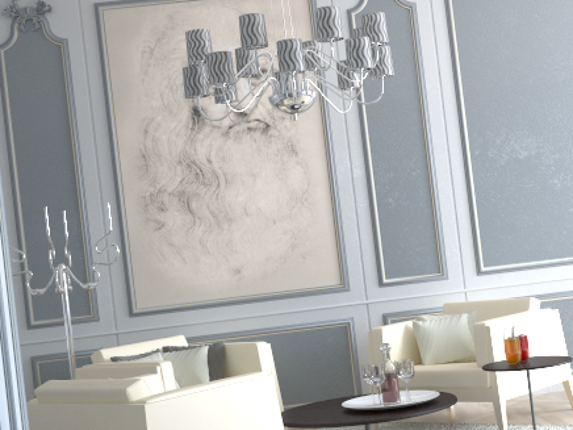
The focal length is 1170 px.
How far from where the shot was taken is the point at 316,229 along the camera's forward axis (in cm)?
686

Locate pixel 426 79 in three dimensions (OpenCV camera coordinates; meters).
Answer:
(0.83, -0.80, 6.90)

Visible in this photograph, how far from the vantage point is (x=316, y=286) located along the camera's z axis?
6.85 meters

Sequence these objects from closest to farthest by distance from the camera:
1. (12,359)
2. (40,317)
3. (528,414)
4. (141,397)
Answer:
1. (12,359)
2. (141,397)
3. (528,414)
4. (40,317)

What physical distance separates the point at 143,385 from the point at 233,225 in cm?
260

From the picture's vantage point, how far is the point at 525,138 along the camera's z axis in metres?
6.90

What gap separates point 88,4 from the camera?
6.87 meters

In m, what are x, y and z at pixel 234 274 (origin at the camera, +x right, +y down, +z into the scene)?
(-0.30, 0.35, 6.84)

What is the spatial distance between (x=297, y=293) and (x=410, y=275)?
68cm

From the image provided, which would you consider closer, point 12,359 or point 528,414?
point 12,359

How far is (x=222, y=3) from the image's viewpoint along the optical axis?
6.89 metres

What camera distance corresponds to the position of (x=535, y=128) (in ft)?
22.7

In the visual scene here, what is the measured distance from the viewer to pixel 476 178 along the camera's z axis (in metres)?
6.89

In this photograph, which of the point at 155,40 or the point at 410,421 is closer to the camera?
the point at 410,421

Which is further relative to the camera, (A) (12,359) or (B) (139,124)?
(B) (139,124)

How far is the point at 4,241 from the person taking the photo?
343cm

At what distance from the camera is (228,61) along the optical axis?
5.16 m

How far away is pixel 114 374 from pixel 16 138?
1715 mm

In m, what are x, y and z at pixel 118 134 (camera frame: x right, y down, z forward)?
(-0.98, -0.47, 6.85)

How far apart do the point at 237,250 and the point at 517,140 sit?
1.79 metres

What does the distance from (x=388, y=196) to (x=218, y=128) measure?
3.53 ft

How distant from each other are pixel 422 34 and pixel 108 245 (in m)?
2.23

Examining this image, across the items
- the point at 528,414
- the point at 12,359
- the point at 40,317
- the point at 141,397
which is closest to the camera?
the point at 12,359
